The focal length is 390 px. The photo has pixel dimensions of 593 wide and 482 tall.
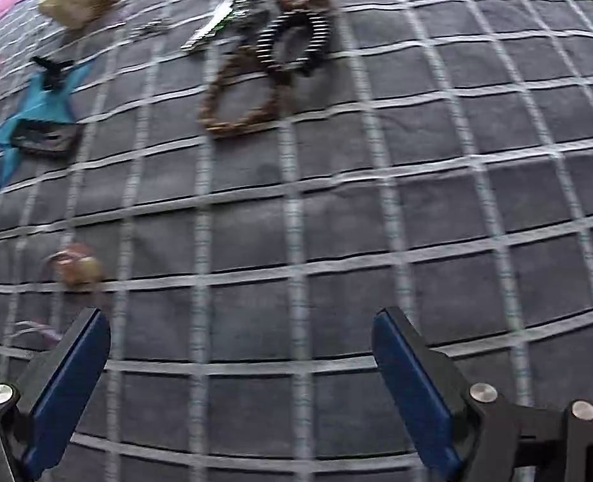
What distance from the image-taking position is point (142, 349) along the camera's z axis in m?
0.16

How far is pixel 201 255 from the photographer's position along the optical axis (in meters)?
0.17

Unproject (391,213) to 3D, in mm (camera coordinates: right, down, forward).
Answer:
(41, -11, 163)

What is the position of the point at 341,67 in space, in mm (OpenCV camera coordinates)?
(26, -93, 199)

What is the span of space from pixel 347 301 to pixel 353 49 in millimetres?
139

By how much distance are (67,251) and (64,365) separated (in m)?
0.13

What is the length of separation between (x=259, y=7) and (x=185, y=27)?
0.06 metres

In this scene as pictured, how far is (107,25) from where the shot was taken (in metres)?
0.28

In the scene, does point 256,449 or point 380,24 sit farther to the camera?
point 380,24

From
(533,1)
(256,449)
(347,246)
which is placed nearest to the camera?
(256,449)

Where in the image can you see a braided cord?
[240,96]

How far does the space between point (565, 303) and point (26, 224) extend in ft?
0.97

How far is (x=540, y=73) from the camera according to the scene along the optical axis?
6.78 inches

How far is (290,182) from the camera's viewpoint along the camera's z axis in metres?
0.18

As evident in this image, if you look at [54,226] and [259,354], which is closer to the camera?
[259,354]

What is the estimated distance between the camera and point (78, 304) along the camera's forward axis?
179 millimetres

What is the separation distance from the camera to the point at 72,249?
192mm

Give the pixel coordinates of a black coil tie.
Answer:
(295, 36)

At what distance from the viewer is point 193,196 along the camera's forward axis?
188 millimetres
